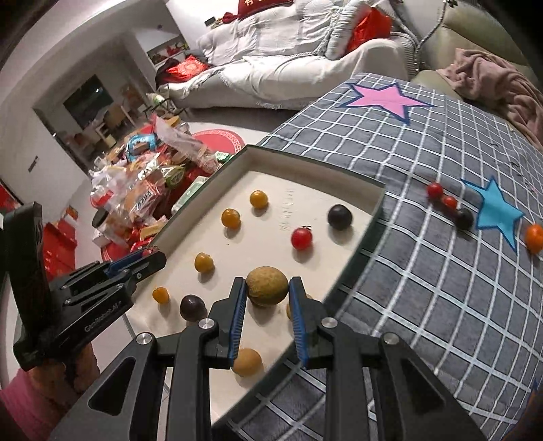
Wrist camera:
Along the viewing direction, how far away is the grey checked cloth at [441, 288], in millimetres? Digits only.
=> 143
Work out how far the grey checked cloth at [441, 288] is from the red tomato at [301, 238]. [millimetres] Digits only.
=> 154
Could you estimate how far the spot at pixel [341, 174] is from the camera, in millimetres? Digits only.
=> 221
